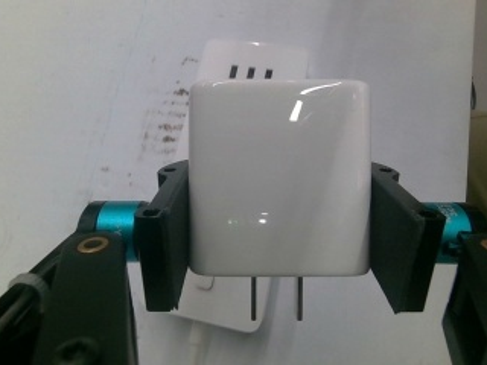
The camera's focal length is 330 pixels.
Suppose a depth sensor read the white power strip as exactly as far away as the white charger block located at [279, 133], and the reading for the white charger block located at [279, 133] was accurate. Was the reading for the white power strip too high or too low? Too low.
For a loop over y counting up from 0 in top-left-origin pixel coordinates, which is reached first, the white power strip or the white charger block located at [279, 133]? The white charger block.
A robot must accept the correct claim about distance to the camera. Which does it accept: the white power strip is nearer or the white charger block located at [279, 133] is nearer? The white charger block is nearer.
